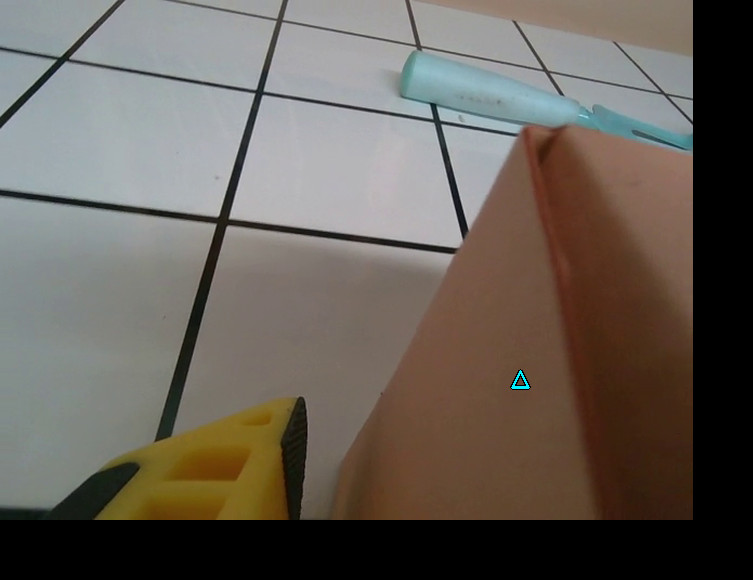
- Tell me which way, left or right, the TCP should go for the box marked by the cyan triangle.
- right
